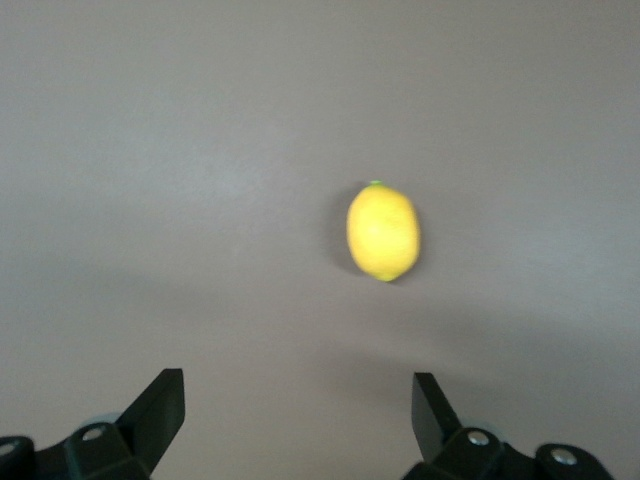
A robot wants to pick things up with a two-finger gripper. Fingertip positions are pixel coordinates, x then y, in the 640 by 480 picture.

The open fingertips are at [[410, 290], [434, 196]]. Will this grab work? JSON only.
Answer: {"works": false, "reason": "slips"}

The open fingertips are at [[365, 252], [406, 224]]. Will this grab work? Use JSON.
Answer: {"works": false, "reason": "too_narrow"}

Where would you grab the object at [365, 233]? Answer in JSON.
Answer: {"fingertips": [[337, 242], [425, 223]]}

